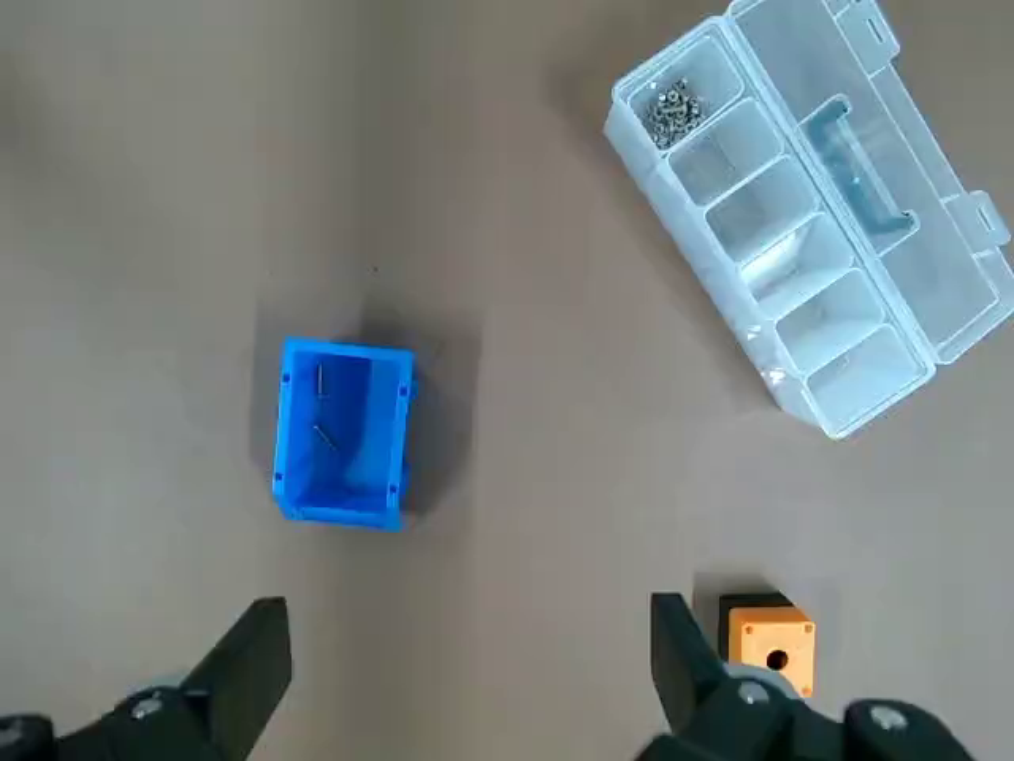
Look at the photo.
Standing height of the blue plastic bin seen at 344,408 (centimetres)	7.6
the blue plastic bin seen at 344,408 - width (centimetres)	11.1
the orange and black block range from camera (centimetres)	57.6
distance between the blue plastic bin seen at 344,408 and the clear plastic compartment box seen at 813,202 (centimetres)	47.0
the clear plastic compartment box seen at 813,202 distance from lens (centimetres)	52.1
